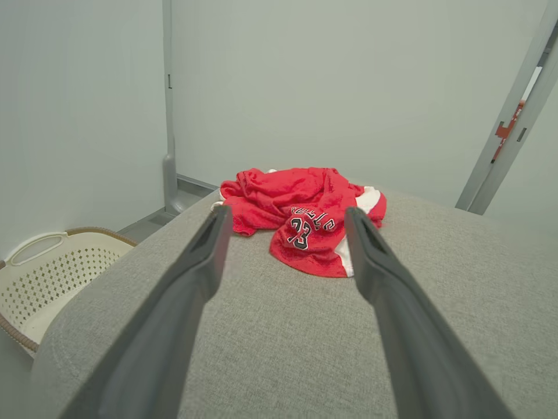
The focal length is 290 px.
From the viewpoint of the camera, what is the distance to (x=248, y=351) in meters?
0.229

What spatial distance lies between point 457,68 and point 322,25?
0.349 meters

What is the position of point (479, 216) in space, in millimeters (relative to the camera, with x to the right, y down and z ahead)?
(345, 13, 483)

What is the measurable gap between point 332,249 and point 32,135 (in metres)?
0.552

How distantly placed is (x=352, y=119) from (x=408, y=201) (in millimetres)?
386

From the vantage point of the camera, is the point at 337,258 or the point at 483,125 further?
the point at 483,125

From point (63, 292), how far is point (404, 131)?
3.012ft

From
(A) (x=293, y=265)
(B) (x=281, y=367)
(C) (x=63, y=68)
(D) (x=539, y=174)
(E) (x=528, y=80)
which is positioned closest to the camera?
(B) (x=281, y=367)

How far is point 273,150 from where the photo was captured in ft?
3.009

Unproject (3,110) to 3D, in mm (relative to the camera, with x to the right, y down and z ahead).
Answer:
(-441, -158, 430)

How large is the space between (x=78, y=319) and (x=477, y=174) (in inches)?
34.53

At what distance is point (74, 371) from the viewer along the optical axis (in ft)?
0.694

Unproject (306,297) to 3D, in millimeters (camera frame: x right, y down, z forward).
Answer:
(26, 84, 275)

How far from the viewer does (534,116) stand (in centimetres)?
64.3

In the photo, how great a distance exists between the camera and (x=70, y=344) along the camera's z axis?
0.226m

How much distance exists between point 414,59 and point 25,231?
925 mm

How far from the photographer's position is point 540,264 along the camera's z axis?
0.367 m

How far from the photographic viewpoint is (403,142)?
0.769 m

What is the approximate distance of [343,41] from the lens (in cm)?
71.5

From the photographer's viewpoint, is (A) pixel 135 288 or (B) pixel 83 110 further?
(B) pixel 83 110

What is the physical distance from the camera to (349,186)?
40.0cm

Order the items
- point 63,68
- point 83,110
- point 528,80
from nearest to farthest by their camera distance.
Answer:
point 63,68 < point 83,110 < point 528,80

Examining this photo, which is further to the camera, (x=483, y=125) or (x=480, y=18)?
(x=483, y=125)
